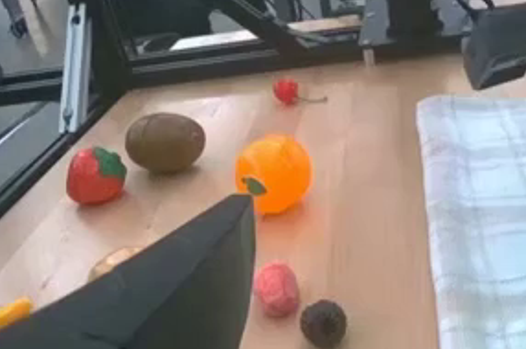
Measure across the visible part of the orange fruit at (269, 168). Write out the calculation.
Real size ≈ 5.0 cm
Opposite edges: (249, 145), (298, 200)
Apparent size = √((298 - 249)² + (200 - 145)²) = 74 px
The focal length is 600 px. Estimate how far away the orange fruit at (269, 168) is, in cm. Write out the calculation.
Distance from the camera = focal length · real size / apparent size = 600 · 5.0 / 74 = 40.5 cm
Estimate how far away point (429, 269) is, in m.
0.345
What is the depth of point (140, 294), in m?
0.067
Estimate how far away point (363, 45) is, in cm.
65.2
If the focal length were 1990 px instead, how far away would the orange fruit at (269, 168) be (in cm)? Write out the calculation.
Distance from the camera = focal length · real size / apparent size = 1990 · 5.0 / 74 = 134.5 cm
